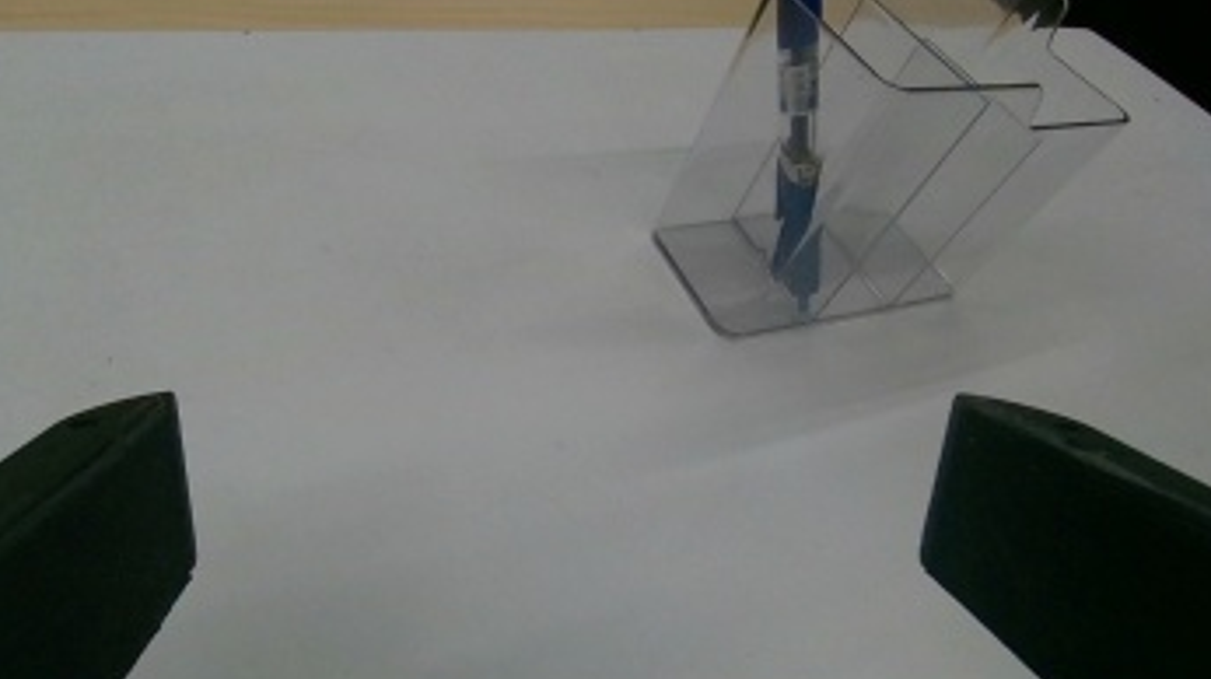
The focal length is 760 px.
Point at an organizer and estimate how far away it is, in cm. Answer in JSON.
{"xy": [964, 124], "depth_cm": 21.7}
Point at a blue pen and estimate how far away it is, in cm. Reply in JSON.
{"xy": [803, 260], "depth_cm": 25.2}
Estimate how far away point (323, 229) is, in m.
0.27
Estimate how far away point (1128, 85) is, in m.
0.51
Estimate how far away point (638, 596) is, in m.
0.21
